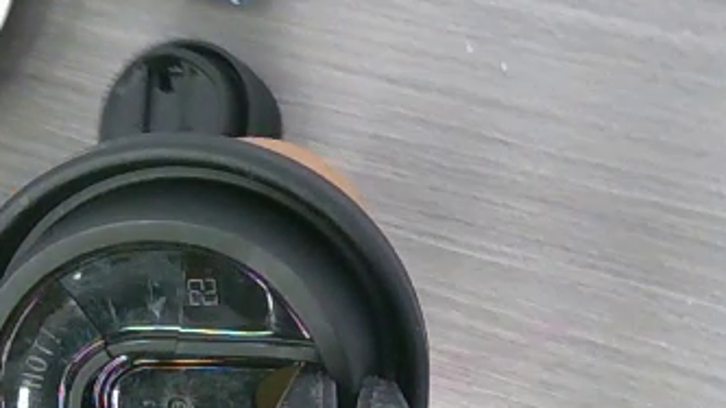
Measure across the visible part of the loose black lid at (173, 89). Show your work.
True size ≈ 7.9 cm
Edges: (109, 90), (266, 88)
Size in pixels = √((266 - 109)² + (90 - 88)²) = 157 px
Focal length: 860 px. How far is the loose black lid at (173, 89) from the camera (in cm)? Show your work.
Depth = focal length × true size / size in pixels = 860 × 7.9 / 157 = 43.3 cm
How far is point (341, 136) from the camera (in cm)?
45.2
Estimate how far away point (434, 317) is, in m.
0.434
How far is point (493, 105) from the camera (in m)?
0.440
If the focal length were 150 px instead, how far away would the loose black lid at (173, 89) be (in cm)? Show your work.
Depth = focal length × true size / size in pixels = 150 × 7.9 / 157 = 7.5 cm
